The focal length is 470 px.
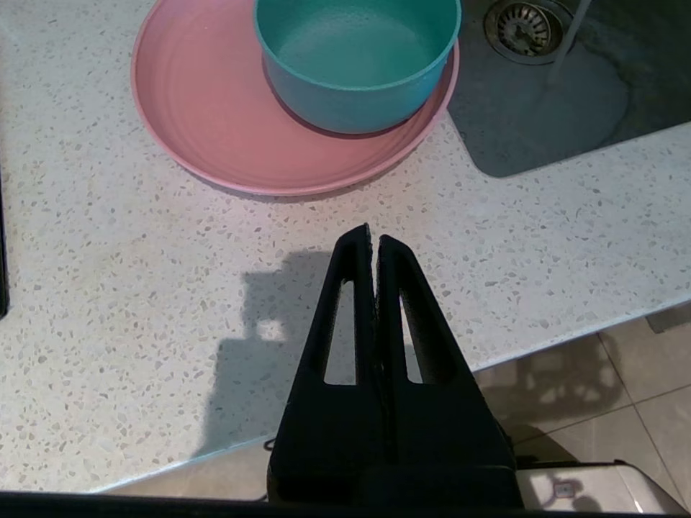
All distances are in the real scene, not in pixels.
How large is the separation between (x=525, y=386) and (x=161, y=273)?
0.973 metres

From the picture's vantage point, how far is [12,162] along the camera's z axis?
0.984 ft

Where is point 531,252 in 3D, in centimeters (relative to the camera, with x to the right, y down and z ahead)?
(10.5, -0.4, 27.1)

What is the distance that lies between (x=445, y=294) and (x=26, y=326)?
24.4cm

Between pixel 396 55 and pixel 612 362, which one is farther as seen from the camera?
pixel 612 362

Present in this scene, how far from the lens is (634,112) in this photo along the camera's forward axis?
30.7cm

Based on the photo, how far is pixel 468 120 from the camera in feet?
1.001

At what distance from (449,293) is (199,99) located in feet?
0.653

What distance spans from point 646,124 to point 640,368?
3.242ft

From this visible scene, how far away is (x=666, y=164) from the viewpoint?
0.290 metres

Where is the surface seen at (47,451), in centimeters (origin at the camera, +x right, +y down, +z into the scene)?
(-16.1, 10.4, 24.2)

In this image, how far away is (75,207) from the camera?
288 mm

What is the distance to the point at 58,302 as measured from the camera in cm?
27.0

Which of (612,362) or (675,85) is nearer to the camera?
(675,85)

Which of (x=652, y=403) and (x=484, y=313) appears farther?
(x=652, y=403)

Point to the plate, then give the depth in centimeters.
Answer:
[207,108], 29.9 centimeters

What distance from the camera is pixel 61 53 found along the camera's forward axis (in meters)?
0.323

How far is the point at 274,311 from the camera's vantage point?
0.876ft
